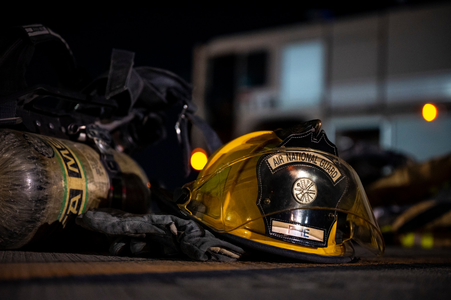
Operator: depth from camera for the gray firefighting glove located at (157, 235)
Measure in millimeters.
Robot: 695 mm
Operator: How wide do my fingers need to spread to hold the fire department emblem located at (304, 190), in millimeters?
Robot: 36 mm
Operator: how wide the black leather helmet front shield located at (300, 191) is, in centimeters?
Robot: 11.8 cm
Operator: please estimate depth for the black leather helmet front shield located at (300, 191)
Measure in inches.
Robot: 27.2 in
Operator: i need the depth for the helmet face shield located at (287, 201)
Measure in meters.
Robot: 0.687 m
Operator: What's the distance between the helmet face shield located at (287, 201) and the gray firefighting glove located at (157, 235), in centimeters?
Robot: 18.3 cm
